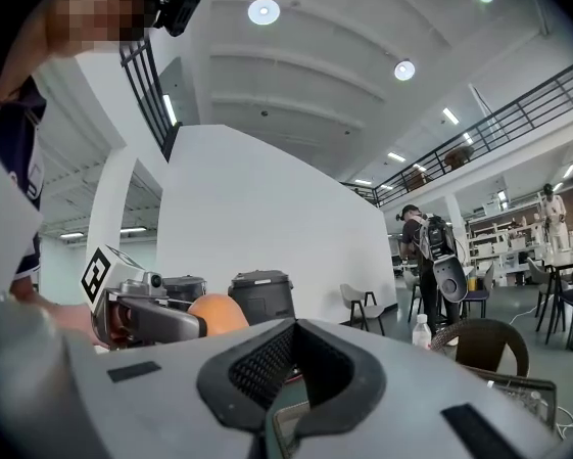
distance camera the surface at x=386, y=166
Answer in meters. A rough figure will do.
5.3m
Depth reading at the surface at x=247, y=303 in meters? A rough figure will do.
1.2m
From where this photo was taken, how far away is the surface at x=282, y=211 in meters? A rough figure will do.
2.2m
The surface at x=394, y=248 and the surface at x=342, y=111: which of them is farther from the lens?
The surface at x=394, y=248
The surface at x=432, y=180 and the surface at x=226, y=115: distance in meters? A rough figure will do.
5.9m
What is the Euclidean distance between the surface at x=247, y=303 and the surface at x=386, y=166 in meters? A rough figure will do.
6.7m
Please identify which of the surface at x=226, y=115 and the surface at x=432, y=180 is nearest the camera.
The surface at x=432, y=180
